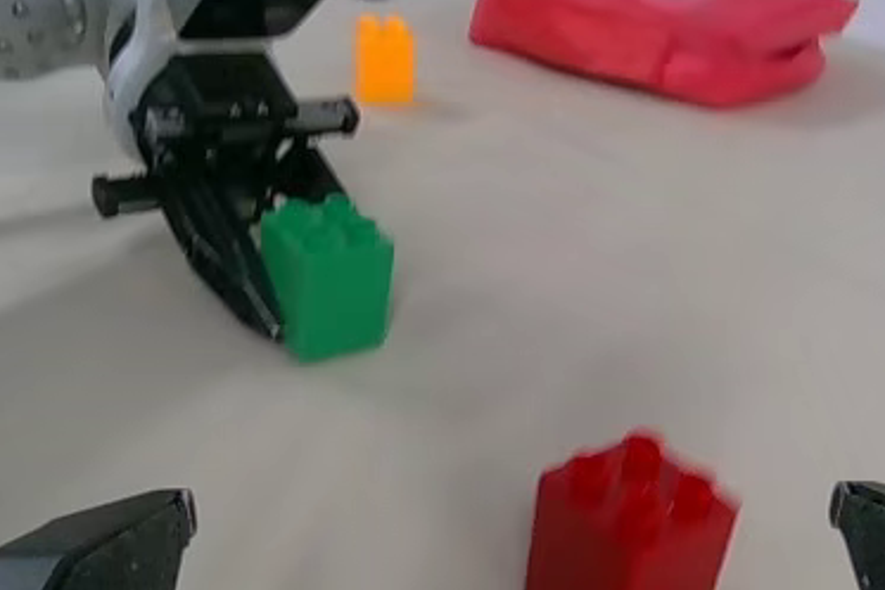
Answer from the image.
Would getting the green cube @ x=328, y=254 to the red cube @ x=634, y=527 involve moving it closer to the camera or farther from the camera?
Closer.
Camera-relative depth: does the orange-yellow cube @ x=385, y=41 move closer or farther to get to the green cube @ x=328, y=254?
Closer.
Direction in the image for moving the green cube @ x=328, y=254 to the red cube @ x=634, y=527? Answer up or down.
Down.
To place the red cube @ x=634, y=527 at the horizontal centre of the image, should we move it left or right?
Left.
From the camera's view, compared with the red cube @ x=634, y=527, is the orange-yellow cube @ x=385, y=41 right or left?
Left.
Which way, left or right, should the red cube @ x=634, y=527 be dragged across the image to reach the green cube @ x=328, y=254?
Left.
